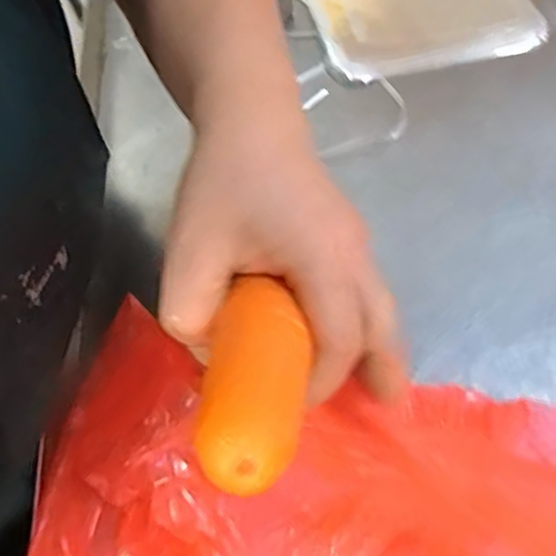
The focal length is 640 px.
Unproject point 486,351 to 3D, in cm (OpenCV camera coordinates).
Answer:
(13.9, 4.8, 42.4)

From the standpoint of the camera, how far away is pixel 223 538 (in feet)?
1.10

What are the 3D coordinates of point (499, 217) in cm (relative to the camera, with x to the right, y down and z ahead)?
(16.6, -4.5, 46.7)

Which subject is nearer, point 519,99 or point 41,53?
point 41,53

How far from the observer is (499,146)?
1.631 feet

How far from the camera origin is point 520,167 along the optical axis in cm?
48.5

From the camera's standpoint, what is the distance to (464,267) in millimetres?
453

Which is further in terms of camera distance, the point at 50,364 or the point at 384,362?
the point at 50,364

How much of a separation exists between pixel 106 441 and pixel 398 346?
0.18 meters

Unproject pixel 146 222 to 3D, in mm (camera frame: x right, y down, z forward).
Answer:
(-101, -44, 498)

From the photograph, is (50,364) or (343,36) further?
(343,36)

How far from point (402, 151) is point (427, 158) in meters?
0.02

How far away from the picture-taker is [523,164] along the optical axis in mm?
487

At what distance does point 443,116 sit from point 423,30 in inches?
3.41

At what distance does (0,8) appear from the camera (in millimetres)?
233

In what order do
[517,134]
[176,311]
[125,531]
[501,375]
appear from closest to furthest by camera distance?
[176,311] → [125,531] → [501,375] → [517,134]

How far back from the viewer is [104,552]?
0.39 m

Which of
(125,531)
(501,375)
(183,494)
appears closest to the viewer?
(183,494)

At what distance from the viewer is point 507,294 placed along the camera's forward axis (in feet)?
1.45

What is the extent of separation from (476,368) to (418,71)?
25.9 centimetres

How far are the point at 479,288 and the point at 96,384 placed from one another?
257 mm

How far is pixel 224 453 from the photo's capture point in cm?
16.8

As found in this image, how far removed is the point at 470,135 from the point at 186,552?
359 mm
